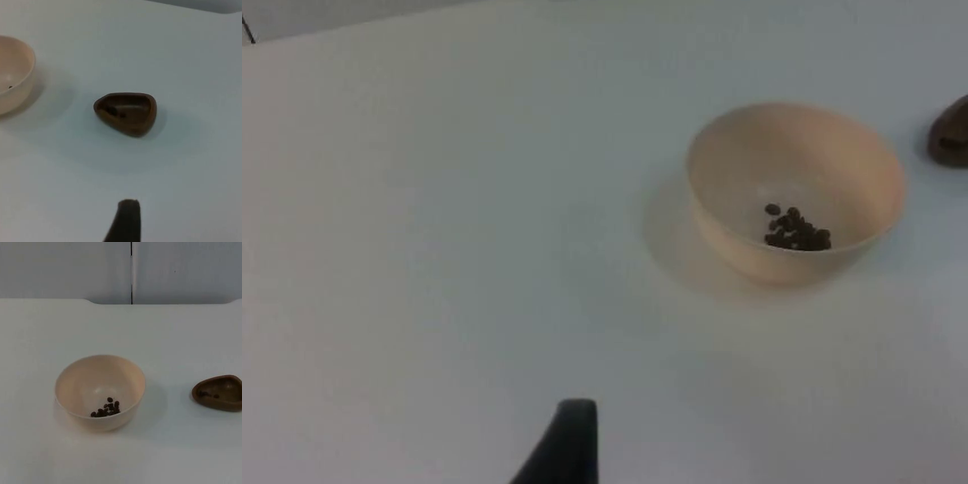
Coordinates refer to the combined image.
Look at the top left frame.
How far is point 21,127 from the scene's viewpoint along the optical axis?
0.511 meters

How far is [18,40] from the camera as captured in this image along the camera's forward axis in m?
0.537

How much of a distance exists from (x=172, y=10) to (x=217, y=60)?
0.179 meters

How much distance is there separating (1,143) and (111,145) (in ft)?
0.518

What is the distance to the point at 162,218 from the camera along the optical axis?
0.409m

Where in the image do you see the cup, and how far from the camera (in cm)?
(126, 112), 51.9 cm

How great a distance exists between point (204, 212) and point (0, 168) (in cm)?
27.2

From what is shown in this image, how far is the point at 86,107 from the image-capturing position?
537mm

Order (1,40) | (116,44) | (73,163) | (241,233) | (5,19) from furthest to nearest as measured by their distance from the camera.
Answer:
(5,19), (116,44), (1,40), (73,163), (241,233)

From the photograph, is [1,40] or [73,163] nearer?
[73,163]

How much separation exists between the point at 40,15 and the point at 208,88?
0.384 metres

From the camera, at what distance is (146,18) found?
70.6 cm

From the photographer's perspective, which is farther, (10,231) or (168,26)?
(168,26)

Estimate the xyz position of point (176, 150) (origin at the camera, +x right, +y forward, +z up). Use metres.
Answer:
(0.078, 0.478, -0.041)

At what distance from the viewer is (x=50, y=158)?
1.547ft

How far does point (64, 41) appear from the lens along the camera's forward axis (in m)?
0.656

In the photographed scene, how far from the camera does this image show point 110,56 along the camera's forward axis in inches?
24.55

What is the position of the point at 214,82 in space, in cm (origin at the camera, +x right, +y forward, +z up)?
(15.4, 57.2, 6.4)
